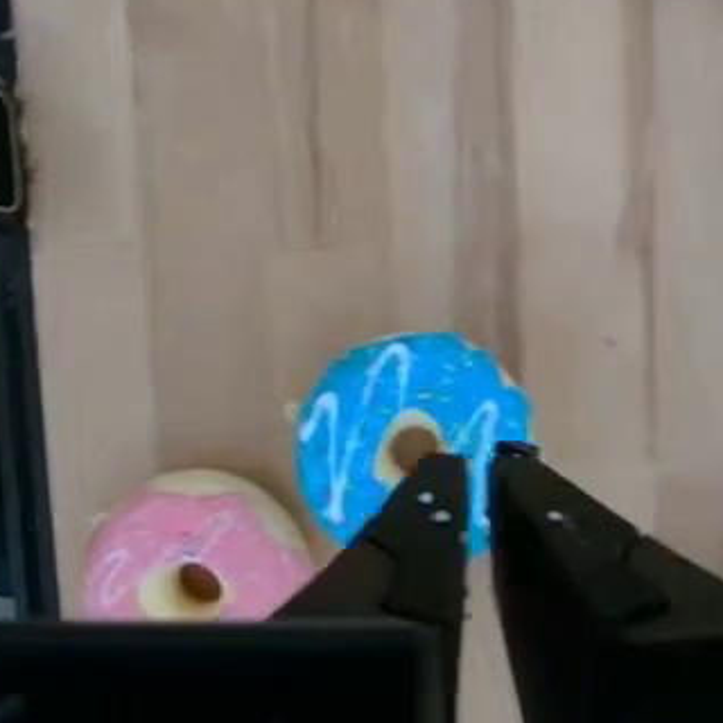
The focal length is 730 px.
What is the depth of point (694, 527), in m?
0.269
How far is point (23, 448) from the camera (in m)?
0.288
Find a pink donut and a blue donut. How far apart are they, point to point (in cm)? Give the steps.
Pink donut: at (197, 547), depth ≈ 25.3 cm
Blue donut: at (416, 378), depth ≈ 24.1 cm
Offset across the image ≈ 9.6 cm
Depth offset = 25.3 − 24.1 = 1.2 cm
Straight-line distance = √(offset across the image² + depth offset²) = √(9.6² + 1.2²) = 9.7 cm
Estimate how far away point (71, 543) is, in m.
0.291
